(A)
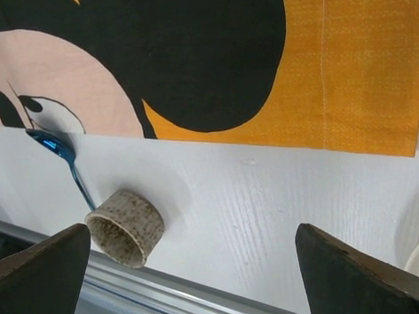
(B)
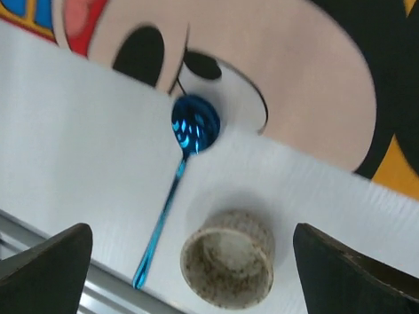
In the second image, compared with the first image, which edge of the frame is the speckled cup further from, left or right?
Left
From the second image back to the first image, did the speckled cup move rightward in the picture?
No
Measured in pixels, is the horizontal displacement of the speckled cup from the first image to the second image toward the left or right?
Right
